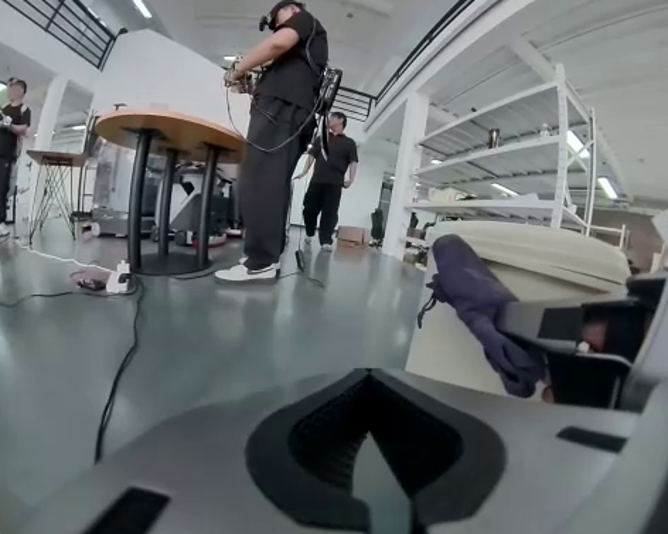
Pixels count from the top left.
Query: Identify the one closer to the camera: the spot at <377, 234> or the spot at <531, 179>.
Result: Pretty sure it's the spot at <531, 179>.
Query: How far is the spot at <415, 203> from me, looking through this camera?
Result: 2.35m.
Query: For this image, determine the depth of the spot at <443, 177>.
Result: Roughly 2.27m.
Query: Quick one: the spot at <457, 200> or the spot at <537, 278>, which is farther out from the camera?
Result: It's the spot at <457, 200>.
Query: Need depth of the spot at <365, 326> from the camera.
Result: About 0.81m from the camera.
